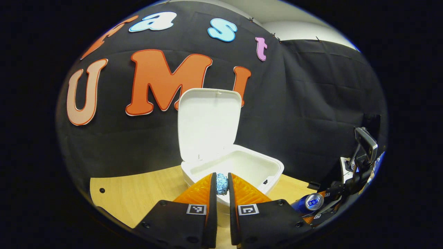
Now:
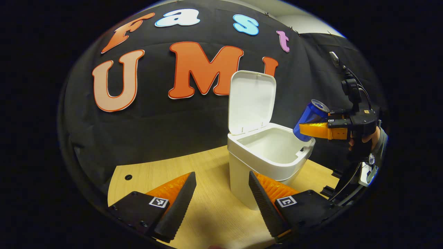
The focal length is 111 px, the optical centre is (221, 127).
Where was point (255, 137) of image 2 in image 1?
[215, 162]
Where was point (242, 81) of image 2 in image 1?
[196, 101]
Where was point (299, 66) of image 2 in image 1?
[274, 76]
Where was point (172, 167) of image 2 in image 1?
[139, 186]
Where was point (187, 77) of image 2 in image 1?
[146, 91]
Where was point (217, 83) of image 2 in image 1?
[178, 98]
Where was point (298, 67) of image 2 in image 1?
[273, 77]
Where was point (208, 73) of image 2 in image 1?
[169, 86]
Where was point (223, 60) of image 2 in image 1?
[187, 70]
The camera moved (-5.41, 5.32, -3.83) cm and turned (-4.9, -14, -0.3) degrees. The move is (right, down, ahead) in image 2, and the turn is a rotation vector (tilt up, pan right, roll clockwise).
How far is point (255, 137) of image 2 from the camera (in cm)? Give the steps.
Same point in image 1: (215, 162)
Lens distortion: too large to triangulate
Estimated depth ≈ 34.7 cm
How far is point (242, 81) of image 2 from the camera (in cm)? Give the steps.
Same point in image 1: (196, 101)
Lens distortion: too large to triangulate
Estimated depth ≈ 26.0 cm
